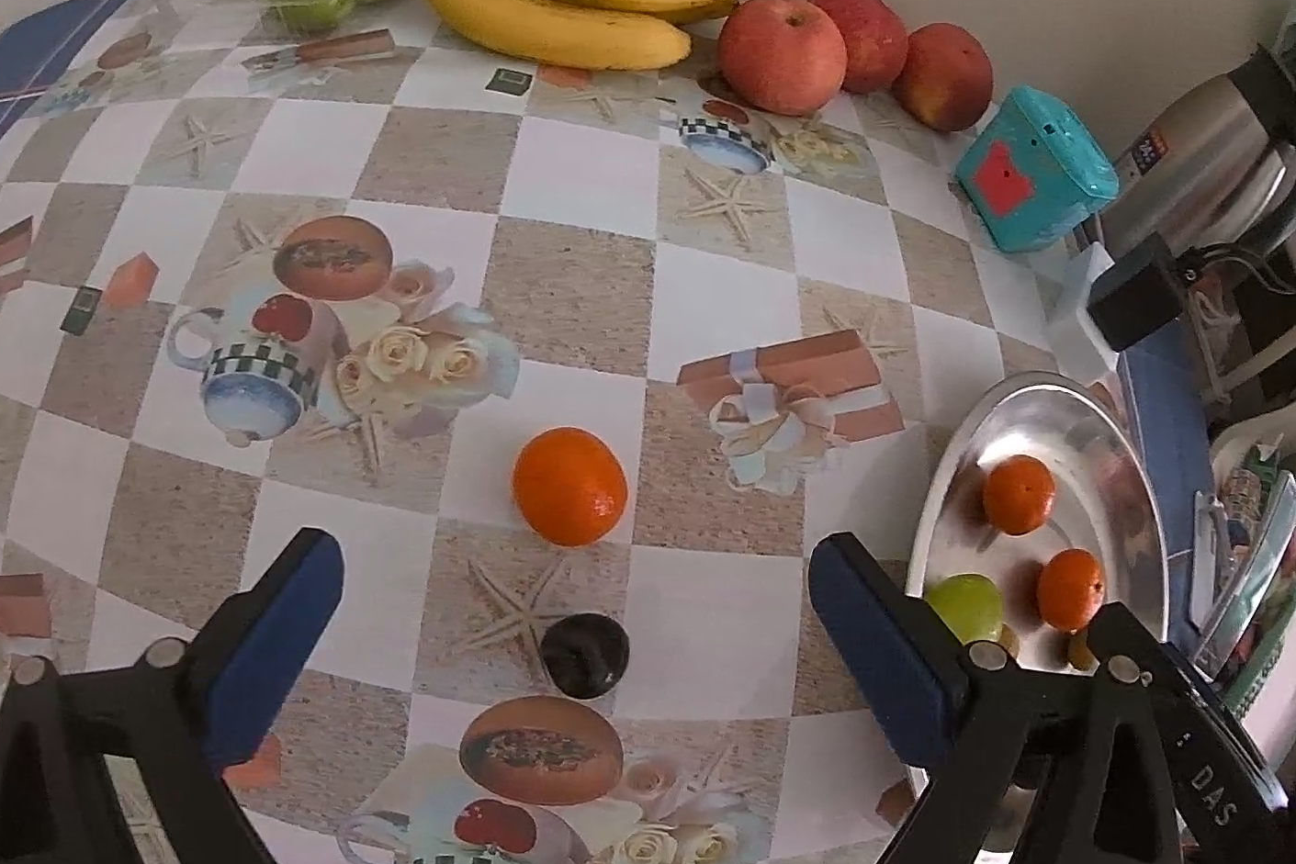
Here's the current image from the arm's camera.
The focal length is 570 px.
Looking at the tangerine @ (569, 482), how wide is it? roughly 1.3 in
Say how far the teal box @ (1032, 175) is from the green fruit @ (966, 602). roughly 9.5 in
